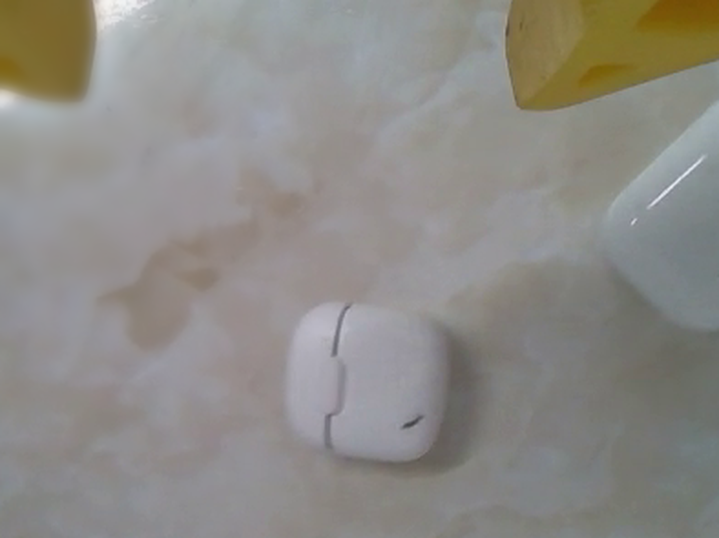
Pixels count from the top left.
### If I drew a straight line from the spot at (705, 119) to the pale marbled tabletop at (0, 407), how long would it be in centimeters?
24.2

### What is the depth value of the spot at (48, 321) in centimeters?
24.3

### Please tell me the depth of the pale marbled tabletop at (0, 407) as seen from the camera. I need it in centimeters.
24.9

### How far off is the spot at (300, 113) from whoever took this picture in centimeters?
22.1

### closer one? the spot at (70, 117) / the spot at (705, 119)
spot at (705, 119)

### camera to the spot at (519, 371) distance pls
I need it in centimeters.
21.4

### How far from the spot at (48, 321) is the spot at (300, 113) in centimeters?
11.3

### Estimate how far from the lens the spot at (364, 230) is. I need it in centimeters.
22.0

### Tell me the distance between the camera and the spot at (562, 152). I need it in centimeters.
20.8

